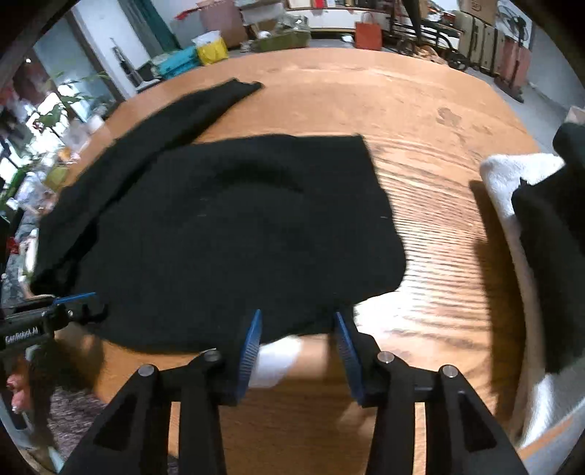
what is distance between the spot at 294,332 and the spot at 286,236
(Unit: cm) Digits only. 7.1
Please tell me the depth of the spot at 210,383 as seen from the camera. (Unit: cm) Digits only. 6.9
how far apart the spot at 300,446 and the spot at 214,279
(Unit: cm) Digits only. 13.8
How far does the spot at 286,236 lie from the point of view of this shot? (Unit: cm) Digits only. 17.2
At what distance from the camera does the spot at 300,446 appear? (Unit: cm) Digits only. 10.9
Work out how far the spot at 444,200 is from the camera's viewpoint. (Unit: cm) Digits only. 15.8
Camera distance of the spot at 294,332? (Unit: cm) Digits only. 14.9
